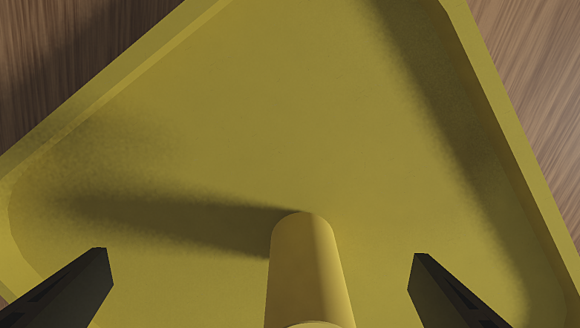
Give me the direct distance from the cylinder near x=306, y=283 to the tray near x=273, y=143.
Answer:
2.8 inches
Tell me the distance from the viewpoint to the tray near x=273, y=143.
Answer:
6.5 inches
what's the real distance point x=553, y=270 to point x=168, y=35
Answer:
9.7 inches
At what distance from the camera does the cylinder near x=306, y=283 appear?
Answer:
5.0 inches
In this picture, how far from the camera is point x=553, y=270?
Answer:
7.6 inches
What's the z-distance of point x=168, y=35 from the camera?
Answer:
5.0 inches
